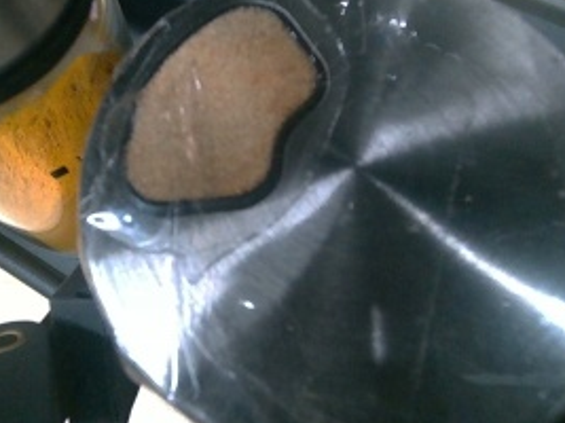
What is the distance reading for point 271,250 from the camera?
0.237 ft

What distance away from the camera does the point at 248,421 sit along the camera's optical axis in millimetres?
64

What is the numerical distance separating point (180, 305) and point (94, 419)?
0.03 meters

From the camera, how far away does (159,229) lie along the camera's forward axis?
7.3 centimetres

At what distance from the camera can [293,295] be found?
7.0cm

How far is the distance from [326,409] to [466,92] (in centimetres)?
5.7

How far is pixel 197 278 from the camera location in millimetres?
70

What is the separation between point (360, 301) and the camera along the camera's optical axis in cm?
7.0

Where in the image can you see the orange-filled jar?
(9, 157)

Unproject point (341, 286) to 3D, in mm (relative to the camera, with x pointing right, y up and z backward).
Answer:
(9, -11, -71)

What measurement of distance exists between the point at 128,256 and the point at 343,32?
54 mm

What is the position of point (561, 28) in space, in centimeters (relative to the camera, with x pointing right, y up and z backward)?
(13.2, 8.7, -22.4)

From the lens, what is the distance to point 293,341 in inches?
2.66

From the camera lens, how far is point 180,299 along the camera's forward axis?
6.9cm

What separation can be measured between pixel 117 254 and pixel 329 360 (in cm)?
3.6
